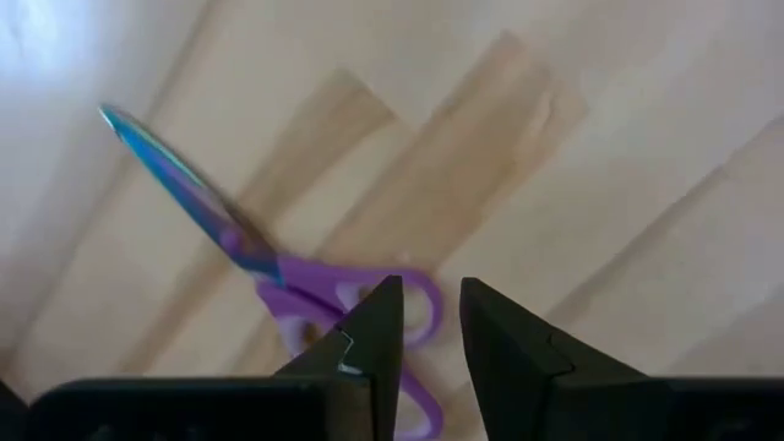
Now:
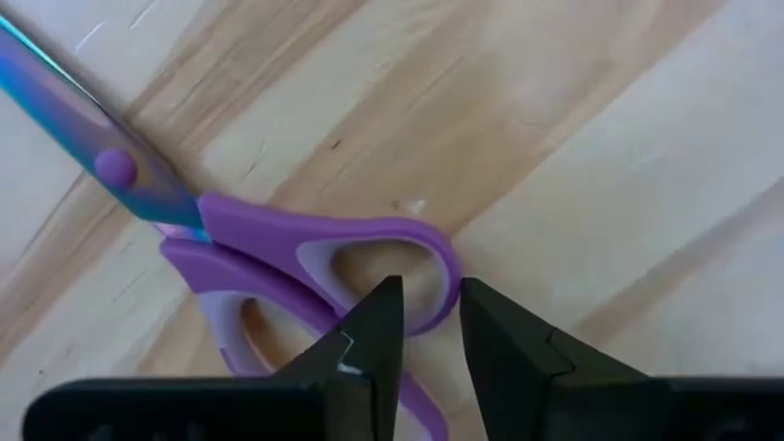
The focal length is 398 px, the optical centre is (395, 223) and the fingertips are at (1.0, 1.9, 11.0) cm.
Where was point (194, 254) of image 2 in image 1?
[272, 293]
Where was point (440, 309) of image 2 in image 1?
[428, 327]
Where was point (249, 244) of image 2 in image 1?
[308, 285]
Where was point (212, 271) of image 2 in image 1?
[286, 303]
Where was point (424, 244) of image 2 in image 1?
[414, 283]
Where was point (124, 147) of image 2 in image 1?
[236, 229]
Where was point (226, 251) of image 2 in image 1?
[295, 292]
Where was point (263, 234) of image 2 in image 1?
[315, 278]
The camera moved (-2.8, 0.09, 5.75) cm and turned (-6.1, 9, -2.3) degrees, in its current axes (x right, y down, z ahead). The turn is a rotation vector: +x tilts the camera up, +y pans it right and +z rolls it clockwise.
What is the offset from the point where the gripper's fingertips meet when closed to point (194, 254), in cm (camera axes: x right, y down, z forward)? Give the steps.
Match in image 1: (272, 293)
Lens distortion: small
Corrected for the turn = (272, 293) rotated by (6.1, -9, 2.3) degrees = (199, 246)
Disparity in y = 246 - 254 = -8 px, too small to triangulate
Depth ≈ 11.7 cm
Right of the camera = (x - centre x) * depth / focal length = (194 - 395) * 11.7 / 398 = -5.9 cm
Down from the camera = (y - centre y) * depth / focal length = (254 - 223) * 11.7 / 398 = 0.9 cm
From the fingertips = (right, down, depth) - fingertips = (-5.9, 0.9, 11.7) - (1.0, 1.9, 11.0) = (-6.9, -1.0, 0.7) cm
Between the fingers? no
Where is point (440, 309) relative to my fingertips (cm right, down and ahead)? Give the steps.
Match in image 1: (428, 327)
Lens distortion: small
Corrected for the turn = (428, 327) rotated by (6.1, -9, 2.3) degrees = (362, 283)
Disparity in x = 362 - 440 = -78 px
Pixels from centre = 362 - 395 = -33 px
Depth = (focal length * move right - pixels from centre * move ahead) / disparity = (398 * (-2.8) - (-33) * 5.75) / (-78) = (-1114.4 - (-189.75)) / (-78) = -924.65 / (-78) = 11.9 cm
Right of the camera = (x - centre x) * depth / focal length = (440 - 395) * 11.9 / 398 = 1.3 cm
Down from the camera = (y - centre y) * depth / focal length = (309 - 223) * 11.9 / 398 = 2.6 cm
From the fingertips = (right, down, depth) - fingertips = (1.3, 2.6, 11.9) - (1.0, 1.9, 11.0) = (0.3, 0.7, 0.9) cm
Between the fingers? maybe
